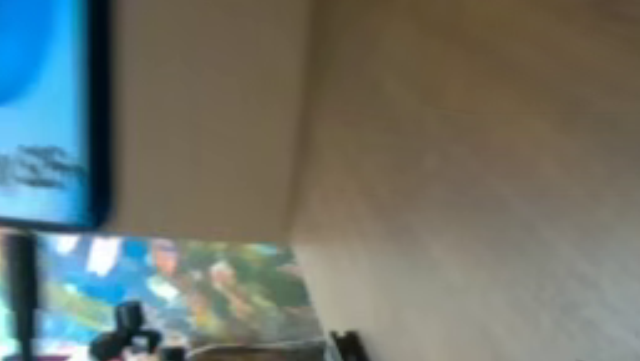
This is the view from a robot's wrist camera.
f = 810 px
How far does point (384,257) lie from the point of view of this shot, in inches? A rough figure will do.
24 inches

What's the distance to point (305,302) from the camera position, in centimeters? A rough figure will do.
280 centimeters

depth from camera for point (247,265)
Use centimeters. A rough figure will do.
273 centimeters

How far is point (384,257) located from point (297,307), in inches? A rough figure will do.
87 inches

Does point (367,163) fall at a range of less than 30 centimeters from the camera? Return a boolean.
false

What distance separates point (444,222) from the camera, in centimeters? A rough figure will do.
50 centimeters

